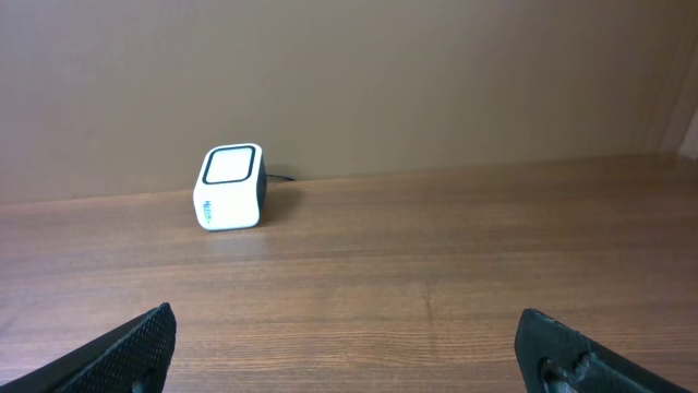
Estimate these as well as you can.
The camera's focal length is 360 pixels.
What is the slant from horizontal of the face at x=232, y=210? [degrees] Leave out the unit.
88
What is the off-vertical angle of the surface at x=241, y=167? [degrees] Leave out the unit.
72
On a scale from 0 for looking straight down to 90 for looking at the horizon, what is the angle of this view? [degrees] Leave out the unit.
63
